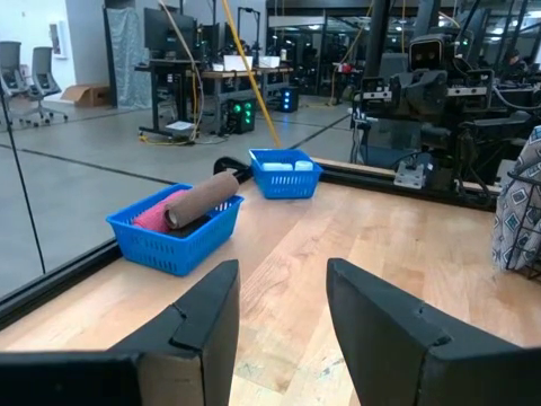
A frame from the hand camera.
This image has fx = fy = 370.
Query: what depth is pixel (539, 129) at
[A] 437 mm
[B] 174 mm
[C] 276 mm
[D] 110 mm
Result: A
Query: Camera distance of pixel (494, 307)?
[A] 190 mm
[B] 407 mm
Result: B
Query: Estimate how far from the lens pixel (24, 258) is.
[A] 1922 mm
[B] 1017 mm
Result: A
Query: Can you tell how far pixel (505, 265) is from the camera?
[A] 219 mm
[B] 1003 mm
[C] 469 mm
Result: C
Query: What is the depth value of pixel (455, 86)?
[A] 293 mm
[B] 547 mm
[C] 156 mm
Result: B
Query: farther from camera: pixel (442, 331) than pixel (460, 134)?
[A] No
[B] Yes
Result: A
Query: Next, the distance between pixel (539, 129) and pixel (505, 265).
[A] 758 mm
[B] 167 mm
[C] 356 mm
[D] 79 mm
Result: B
